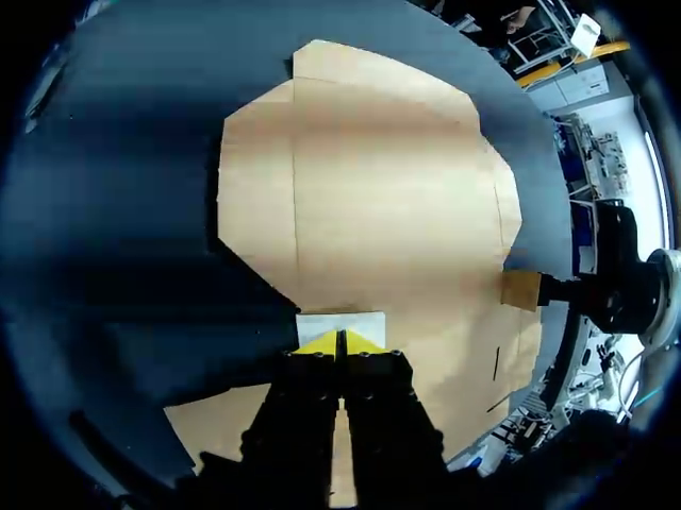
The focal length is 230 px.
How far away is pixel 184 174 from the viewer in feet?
0.291

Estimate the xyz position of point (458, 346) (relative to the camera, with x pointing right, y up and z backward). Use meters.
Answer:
(0.093, -0.078, -0.151)

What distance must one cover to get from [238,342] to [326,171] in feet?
0.328

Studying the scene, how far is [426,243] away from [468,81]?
23.3 cm

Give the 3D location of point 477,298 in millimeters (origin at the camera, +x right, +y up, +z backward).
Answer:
(112, -40, -160)

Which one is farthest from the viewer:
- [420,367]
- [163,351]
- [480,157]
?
[480,157]

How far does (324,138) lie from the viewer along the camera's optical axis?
0.378 feet

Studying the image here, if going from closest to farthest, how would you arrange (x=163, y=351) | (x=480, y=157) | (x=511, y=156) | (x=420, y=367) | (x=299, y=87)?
1. (x=163, y=351)
2. (x=299, y=87)
3. (x=420, y=367)
4. (x=480, y=157)
5. (x=511, y=156)

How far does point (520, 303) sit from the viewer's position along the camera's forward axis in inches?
6.17

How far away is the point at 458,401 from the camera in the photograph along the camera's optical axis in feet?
0.510

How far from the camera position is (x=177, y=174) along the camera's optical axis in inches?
3.43

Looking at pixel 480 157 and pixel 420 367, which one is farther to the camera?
pixel 480 157

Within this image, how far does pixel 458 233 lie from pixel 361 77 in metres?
0.136

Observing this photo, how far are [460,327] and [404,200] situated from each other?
108 millimetres

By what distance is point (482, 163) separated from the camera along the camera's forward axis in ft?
0.562

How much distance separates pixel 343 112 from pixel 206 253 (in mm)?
111

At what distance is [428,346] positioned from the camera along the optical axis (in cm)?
13.9

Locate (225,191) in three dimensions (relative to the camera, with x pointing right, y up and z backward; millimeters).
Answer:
(-57, 28, -96)

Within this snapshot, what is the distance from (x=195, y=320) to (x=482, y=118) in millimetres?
306

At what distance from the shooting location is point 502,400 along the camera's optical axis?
19.5 centimetres

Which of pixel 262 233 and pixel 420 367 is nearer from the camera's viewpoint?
pixel 262 233

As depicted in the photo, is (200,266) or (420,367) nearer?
(200,266)

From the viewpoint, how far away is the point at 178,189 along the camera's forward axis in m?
0.088
